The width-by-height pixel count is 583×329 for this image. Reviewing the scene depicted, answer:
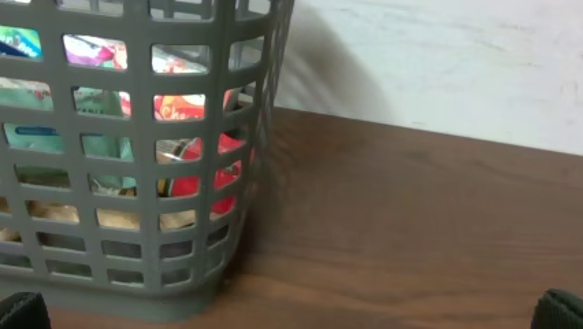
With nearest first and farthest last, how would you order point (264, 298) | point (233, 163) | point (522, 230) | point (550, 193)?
point (233, 163), point (264, 298), point (522, 230), point (550, 193)

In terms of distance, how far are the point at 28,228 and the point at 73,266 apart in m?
0.04

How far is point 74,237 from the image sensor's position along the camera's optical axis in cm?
26.1

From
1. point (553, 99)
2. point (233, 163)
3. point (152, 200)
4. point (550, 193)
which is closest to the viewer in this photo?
point (152, 200)

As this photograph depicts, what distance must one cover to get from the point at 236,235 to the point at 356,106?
0.36 m

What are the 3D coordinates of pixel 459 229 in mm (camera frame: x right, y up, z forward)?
(163, -63, 429)

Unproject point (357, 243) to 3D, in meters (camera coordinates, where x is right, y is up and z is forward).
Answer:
(0.059, -0.070, 0.394)

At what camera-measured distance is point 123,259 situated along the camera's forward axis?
253 mm

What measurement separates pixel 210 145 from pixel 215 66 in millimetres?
43

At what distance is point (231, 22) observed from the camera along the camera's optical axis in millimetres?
184

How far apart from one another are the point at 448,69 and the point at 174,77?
0.47 metres

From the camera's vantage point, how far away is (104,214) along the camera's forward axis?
24.4 cm

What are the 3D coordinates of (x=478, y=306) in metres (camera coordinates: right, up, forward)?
(0.145, -0.110, 0.342)

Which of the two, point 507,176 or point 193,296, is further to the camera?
point 507,176

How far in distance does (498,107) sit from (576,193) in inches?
5.75

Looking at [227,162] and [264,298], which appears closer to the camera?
[227,162]

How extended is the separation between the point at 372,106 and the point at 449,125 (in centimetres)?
11.0

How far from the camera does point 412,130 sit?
621 millimetres

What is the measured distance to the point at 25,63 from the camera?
18.5 cm

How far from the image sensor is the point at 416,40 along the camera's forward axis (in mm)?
561

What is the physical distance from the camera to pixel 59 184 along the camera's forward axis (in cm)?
23.4

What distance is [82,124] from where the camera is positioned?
0.20 meters

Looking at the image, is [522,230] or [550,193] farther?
[550,193]
